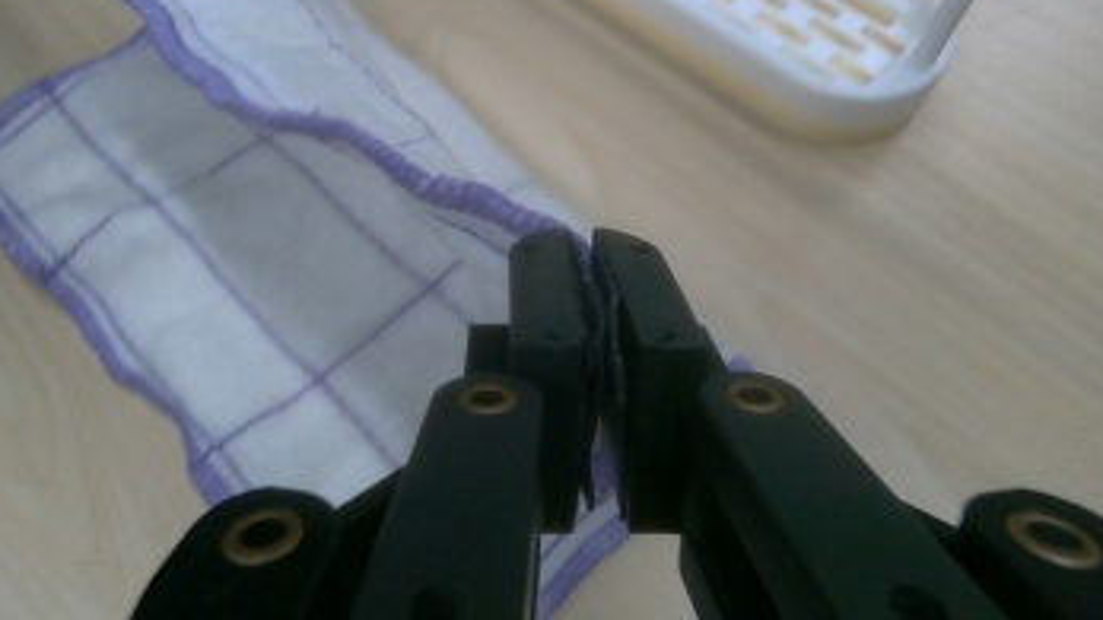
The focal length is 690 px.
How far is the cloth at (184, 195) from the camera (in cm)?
25.6
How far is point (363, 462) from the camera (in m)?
0.198
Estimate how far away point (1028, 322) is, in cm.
20.2
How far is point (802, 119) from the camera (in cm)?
22.9
